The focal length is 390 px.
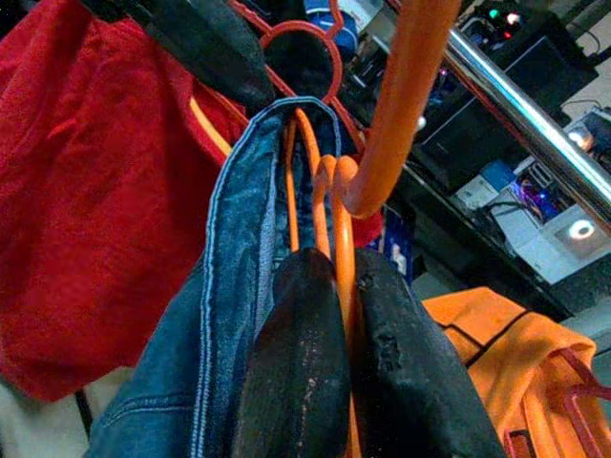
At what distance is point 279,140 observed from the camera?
0.192 metres

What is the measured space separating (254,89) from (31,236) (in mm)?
356

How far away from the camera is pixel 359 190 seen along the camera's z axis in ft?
0.217

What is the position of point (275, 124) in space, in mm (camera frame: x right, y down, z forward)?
(-13, -48, 188)

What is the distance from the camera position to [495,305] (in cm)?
36.7

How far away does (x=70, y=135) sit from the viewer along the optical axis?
36.2 centimetres

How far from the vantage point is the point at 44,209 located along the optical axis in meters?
0.399

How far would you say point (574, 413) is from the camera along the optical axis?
0.257 meters

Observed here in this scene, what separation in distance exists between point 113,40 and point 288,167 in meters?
0.246

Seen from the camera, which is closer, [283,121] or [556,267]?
[283,121]

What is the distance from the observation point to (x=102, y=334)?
0.480m

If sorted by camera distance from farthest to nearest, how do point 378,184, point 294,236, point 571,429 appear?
point 571,429, point 294,236, point 378,184

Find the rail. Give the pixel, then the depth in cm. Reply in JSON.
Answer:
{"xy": [516, 94], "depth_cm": 25.2}

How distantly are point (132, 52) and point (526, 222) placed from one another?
115.4cm

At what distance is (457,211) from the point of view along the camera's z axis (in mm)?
1080

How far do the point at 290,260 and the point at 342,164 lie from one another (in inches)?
0.93

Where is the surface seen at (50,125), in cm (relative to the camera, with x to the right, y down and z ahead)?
(-22.8, -8.9, 35.0)

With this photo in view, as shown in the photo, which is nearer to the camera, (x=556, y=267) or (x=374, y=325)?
(x=374, y=325)
